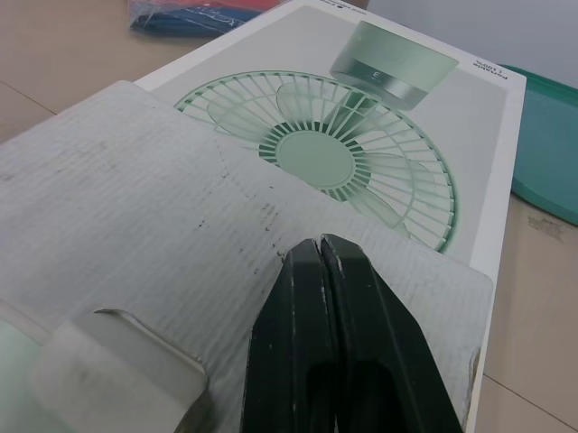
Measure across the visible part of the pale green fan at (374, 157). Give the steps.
Real span ~ 10.7 cm
Opposite edges: (228, 76), (455, 203)
Span in the image = sqrt((455 - 228)**2 + (203 - 76)**2) = 260 px
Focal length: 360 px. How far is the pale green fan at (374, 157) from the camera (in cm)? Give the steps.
Distance from the camera = focal length * real span / span in the image = 360 * 10.7 / 260 = 14.8 cm
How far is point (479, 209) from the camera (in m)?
0.13
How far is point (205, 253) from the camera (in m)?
0.10
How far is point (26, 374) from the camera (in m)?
0.08
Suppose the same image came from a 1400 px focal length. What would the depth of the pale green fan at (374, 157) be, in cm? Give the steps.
Distance from the camera = focal length * real span / span in the image = 1400 * 10.7 / 260 = 57.6 cm
